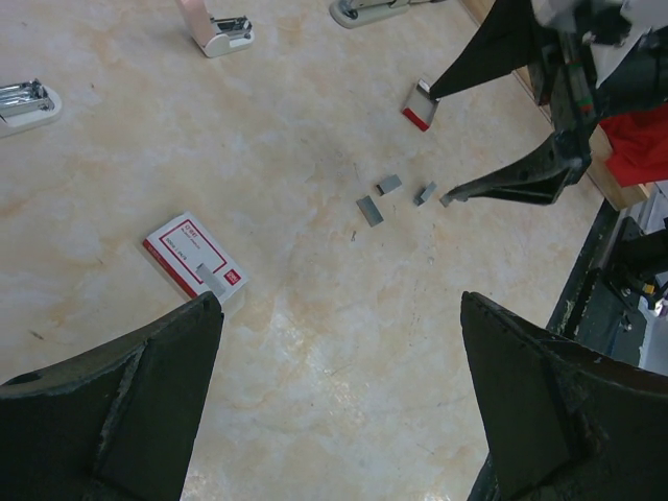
How far to the left or right of where the gripper is pointing is the red logo seen at (233,277)?
Answer:
79mm to the left
How far must I translate sideways so my jaws align with the small red-edged box seen at (191,256)?
Answer:
106mm to the left
From the fingertips, how far forward (along the gripper axis) is the stapler seen at (219,37)?
Answer:
around 288mm
Work out how far the small red-edged box seen at (191,256) is from the camera's viewpoint.
Answer:
around 286mm
left or right of the jaws: the stapler seen at (219,37)
Answer:
left
